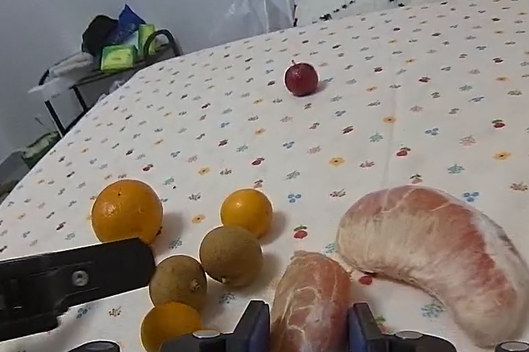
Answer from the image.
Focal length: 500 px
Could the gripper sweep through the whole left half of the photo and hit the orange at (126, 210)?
yes
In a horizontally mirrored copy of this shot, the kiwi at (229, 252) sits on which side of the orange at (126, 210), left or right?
left
